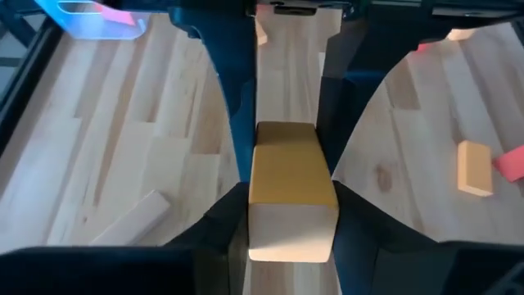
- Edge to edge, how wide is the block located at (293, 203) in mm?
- About 29 mm across.
